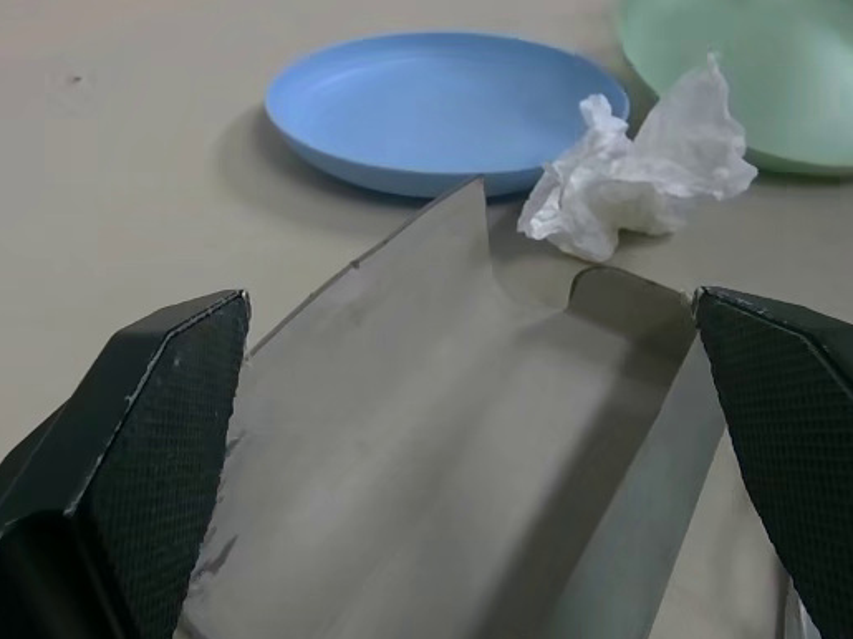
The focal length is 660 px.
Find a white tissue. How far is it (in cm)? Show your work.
Position in the image: (612, 184)
Opposite edges: (522, 211), (734, 121)
Size in the image = sqrt((734 - 522)**2 + (211 - 121)**2) = 230 px
Real size ~ 8.7 cm
Depth = focal length * real size / size in the image = 660 * 8.7 / 230 = 25.0 cm
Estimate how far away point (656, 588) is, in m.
0.136
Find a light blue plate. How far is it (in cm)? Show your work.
Position in the image: (406, 115)
Opposite edges: (270, 115), (626, 115)
Size in the image = 626 - 270 = 356 px
Real size ~ 17.9 cm
Depth = focal length * real size / size in the image = 660 * 17.9 / 356 = 33.2 cm
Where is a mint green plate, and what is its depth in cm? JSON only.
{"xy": [833, 62], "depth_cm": 37.7}
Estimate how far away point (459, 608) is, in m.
0.154
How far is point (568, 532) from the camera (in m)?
0.170
